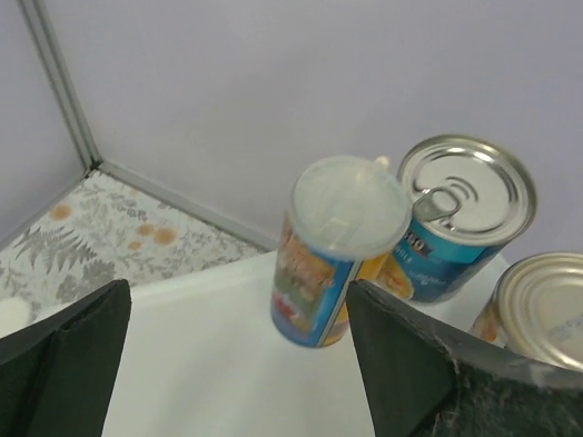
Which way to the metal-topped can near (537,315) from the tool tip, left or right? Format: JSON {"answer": "right"}
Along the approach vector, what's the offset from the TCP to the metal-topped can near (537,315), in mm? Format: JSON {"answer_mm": 29}
